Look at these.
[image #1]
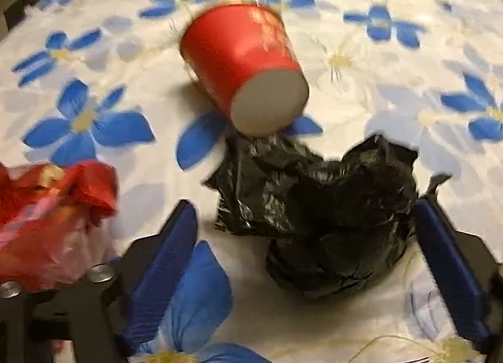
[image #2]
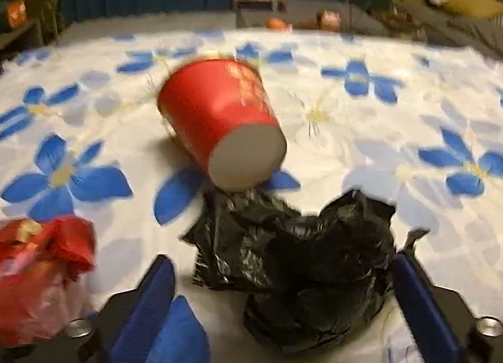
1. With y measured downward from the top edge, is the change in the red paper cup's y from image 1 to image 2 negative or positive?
positive
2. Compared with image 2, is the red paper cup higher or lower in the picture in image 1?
higher
